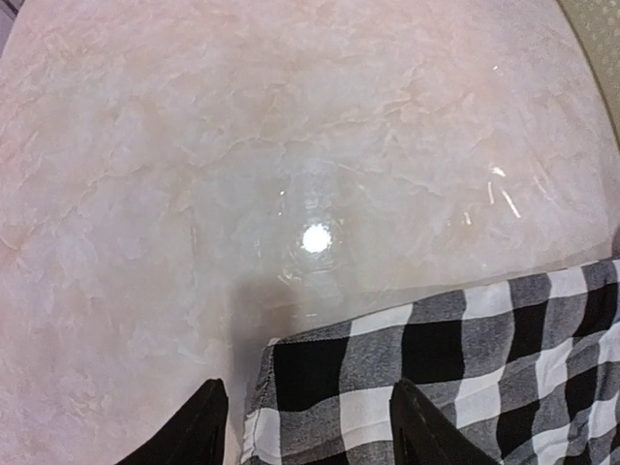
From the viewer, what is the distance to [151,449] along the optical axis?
0.179 feet

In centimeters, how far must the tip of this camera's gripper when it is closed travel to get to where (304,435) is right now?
9.6

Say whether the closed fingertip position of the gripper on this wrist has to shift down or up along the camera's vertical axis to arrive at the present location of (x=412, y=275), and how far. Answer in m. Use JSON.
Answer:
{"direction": "up", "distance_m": 0.023}

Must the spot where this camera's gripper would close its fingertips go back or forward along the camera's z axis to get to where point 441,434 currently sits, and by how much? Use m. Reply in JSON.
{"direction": "back", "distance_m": 0.032}

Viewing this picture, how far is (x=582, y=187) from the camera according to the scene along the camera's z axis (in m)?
0.21

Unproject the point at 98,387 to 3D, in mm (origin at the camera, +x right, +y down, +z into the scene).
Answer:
(-144, 110, 177)

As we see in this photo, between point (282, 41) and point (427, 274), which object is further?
point (282, 41)

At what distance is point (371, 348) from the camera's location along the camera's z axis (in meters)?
0.18

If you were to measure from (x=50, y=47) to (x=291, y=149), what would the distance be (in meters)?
0.26

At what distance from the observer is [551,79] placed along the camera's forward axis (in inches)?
9.00

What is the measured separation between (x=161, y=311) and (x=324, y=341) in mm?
102

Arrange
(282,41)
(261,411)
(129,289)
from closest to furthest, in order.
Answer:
(261,411) < (129,289) < (282,41)

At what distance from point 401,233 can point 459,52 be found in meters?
0.16

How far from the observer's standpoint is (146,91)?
0.21 m

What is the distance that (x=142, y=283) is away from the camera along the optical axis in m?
0.19

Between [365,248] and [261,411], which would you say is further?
[365,248]

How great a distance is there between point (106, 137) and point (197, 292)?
0.13m

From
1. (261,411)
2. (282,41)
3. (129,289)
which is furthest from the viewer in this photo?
(282,41)

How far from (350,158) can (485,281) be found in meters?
0.12

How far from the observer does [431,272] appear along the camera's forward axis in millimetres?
198

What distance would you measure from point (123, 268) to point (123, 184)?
0.186ft

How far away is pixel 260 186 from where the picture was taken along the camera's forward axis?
0.661 ft

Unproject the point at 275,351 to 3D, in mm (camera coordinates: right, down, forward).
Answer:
(-17, 65, 164)

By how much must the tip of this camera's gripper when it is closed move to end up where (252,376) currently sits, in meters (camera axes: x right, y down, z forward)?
(-0.034, 0.038, 0.092)

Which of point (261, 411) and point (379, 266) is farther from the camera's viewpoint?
point (379, 266)

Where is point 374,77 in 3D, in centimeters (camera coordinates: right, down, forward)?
(4.8, -10.7, 21.7)

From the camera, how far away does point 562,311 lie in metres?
0.18
